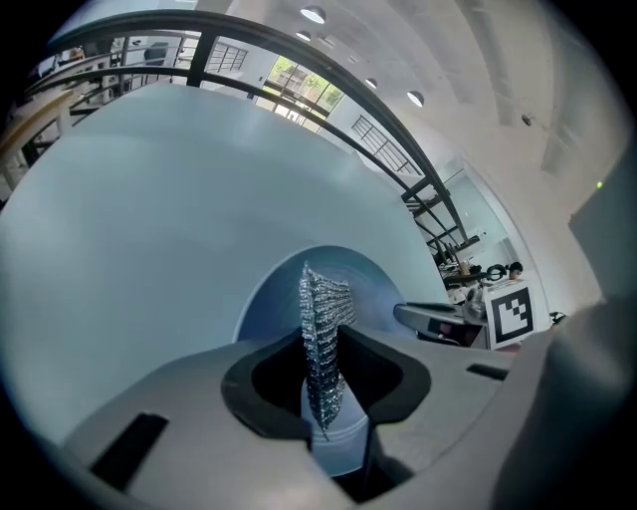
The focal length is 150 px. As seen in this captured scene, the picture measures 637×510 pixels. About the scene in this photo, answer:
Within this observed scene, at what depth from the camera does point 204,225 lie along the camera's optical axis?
0.445 ft

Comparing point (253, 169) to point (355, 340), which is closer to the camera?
point (355, 340)

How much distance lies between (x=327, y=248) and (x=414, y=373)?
0.476 feet

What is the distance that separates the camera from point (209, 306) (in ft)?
0.362

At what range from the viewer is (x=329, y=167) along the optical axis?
383 mm

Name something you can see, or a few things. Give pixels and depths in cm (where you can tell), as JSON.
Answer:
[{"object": "plate", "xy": [349, 280]}, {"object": "scrubber", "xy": [324, 344], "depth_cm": 7.6}]

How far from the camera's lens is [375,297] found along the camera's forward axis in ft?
0.722

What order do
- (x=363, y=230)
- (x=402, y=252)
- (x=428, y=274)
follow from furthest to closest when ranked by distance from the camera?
(x=428, y=274), (x=402, y=252), (x=363, y=230)

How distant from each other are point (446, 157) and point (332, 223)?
5.880 meters

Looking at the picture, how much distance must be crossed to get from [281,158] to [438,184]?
122.7cm

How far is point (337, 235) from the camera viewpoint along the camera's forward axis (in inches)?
10.24

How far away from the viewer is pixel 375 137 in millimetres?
4527

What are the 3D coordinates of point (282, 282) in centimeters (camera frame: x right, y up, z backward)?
(-3.4, -2.5, -13.2)

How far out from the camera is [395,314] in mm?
211

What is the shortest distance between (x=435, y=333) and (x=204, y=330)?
10.12 inches

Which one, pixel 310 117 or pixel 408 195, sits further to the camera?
pixel 408 195

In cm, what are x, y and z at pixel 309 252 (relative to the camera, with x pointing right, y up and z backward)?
(-1.1, 0.2, -15.5)

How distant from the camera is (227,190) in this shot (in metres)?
0.169
